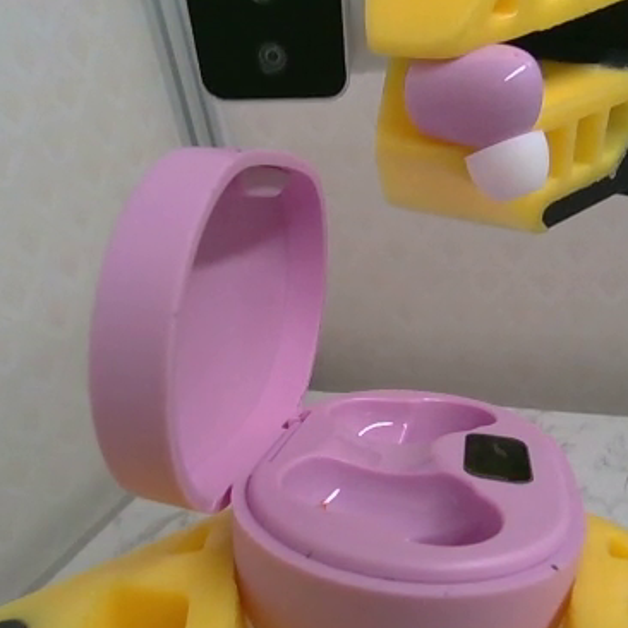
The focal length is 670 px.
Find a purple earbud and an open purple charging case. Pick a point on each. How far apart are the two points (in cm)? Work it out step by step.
Purple earbud: at (471, 91), depth ≈ 9.4 cm
Open purple charging case: at (405, 558), depth ≈ 5.8 cm
Difference across the image ≈ 5.5 cm
Depth difference = 9.4 - 5.8 = 3.6 cm
Total distance = sqrt(difference across the image^2 + depth difference^2) = sqrt(5.5^2 + 3.6^2) = 6.6 cm
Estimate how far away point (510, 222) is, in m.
0.12
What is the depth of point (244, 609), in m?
0.07
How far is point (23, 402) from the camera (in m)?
0.58
